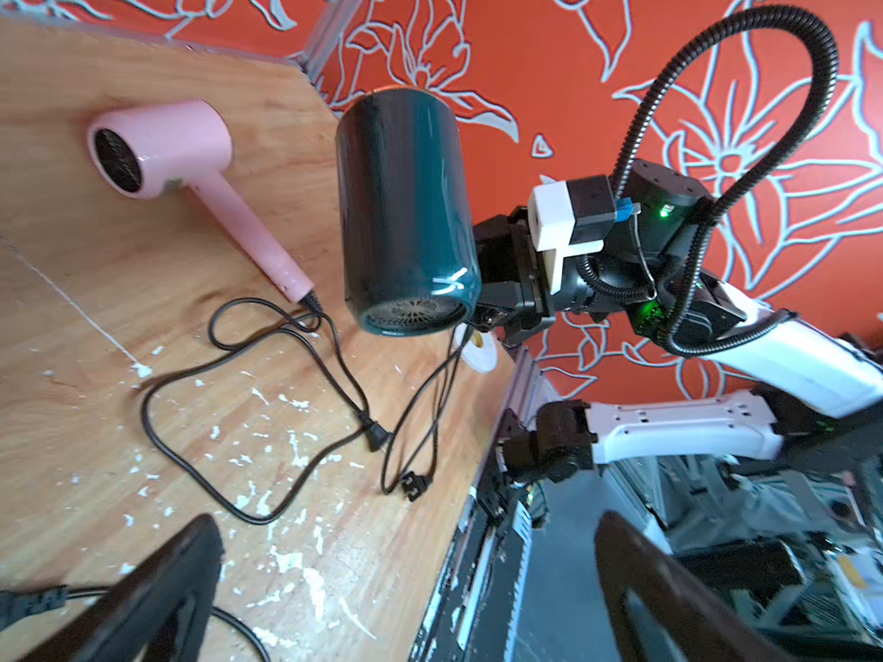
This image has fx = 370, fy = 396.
Teleop here, how wide is the dark green hair dryer @ (411, 270) so I can set the jaws?
(A) 7 centimetres (B) 14 centimetres
A
